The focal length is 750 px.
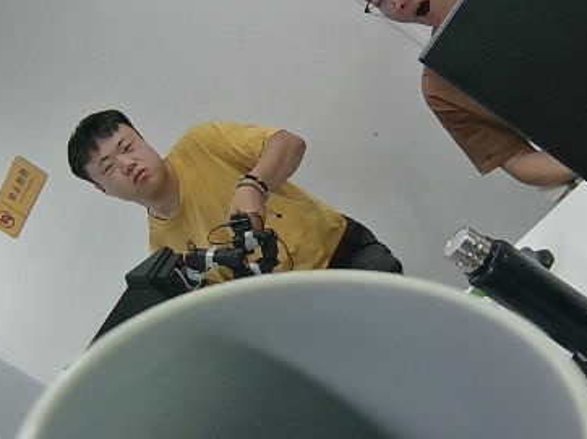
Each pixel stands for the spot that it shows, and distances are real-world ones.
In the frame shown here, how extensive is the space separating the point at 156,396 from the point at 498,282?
2.445ft

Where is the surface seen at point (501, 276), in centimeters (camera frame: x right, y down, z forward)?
(22.8, 6.2, 83.3)

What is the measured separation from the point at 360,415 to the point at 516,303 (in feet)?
2.430

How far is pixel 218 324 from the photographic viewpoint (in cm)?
13.8

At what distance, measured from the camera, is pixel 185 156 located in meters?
1.890

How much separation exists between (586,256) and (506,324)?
3.537 feet

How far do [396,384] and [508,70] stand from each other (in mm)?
514

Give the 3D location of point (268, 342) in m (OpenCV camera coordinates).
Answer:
(-0.005, 0.023, 0.142)

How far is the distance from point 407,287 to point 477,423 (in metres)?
0.026

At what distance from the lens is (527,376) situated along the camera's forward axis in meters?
0.117

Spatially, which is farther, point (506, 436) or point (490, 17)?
point (490, 17)

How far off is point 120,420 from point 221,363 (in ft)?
0.071

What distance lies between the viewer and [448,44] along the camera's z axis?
614 mm

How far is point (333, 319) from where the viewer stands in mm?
139

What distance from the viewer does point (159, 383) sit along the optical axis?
13.4cm

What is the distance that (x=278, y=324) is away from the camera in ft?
0.461

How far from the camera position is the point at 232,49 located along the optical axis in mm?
2354

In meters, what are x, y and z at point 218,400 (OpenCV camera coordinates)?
(-0.014, 0.034, 0.142)

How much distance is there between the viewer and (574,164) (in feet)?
2.036
